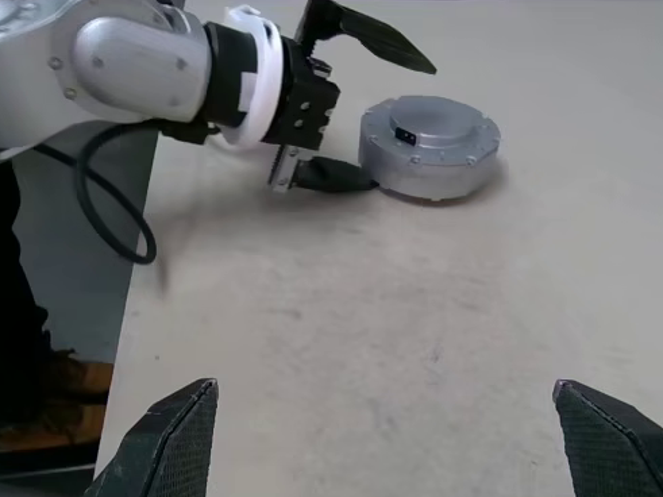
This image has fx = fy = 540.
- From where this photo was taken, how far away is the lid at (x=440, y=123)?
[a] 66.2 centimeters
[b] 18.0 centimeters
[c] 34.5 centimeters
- c
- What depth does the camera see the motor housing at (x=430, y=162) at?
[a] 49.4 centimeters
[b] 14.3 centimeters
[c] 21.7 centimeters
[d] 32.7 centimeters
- d
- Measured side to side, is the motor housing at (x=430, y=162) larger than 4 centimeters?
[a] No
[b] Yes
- b
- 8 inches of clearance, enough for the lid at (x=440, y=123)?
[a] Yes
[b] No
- a
